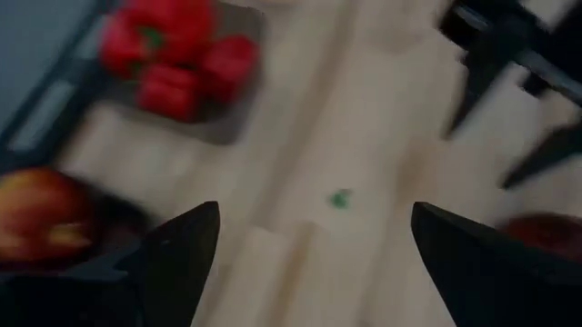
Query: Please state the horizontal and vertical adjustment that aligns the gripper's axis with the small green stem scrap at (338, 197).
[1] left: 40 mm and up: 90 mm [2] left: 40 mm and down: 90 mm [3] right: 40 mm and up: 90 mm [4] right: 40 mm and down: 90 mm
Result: [4]
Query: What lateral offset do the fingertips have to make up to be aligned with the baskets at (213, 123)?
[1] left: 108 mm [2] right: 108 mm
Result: [1]
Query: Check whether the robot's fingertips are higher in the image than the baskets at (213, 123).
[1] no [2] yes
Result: [1]
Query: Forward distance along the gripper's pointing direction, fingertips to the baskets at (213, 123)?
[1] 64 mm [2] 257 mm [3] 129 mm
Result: [2]
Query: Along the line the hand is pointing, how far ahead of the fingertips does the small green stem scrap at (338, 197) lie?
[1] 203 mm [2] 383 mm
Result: [1]
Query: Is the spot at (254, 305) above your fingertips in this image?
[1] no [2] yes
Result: [1]
